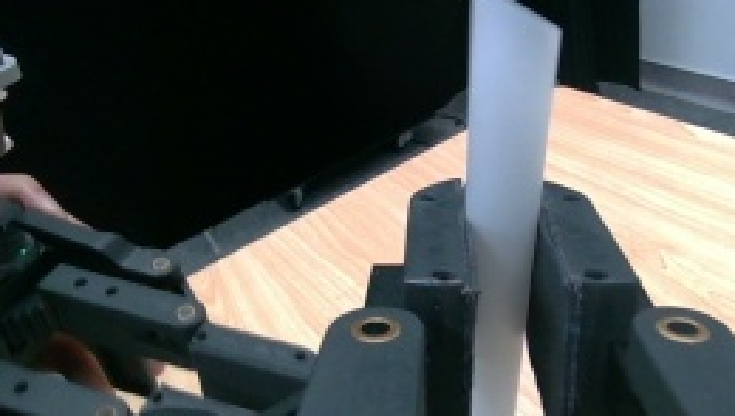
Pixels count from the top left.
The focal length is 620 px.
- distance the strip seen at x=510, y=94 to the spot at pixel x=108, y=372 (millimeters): 183
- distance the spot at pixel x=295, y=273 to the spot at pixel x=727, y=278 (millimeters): 357
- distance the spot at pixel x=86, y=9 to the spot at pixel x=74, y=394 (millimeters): 1250
